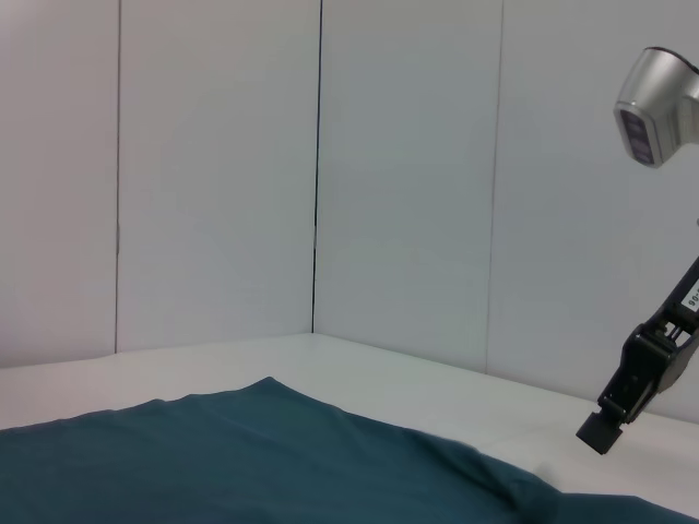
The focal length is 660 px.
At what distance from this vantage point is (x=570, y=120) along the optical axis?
908mm

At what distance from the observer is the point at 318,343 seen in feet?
3.840

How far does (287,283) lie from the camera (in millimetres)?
1232

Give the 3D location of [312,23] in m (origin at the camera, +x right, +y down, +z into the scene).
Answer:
(-0.054, -0.448, 1.231)

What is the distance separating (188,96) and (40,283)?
368 mm

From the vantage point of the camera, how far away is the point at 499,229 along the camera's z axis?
3.241 ft

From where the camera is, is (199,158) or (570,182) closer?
(570,182)

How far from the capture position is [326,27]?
1243 millimetres

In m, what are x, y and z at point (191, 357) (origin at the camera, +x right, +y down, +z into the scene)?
(-0.228, 0.139, 1.010)

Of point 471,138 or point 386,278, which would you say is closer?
point 471,138

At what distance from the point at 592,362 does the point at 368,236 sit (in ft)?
1.459

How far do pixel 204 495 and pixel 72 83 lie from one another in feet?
2.189

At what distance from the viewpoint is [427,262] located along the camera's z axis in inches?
42.70

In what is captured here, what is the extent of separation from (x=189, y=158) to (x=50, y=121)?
0.711 ft

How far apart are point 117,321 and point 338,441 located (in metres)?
0.502

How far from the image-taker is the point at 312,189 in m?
1.257

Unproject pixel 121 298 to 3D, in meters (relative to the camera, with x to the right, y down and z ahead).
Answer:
(-0.336, 0.049, 1.017)

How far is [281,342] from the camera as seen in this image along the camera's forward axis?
1166mm

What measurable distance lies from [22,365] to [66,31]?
0.468m

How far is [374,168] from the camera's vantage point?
116.4cm

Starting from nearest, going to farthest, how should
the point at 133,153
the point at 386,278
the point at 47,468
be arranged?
the point at 47,468
the point at 133,153
the point at 386,278

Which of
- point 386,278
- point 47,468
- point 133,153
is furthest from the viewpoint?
point 386,278
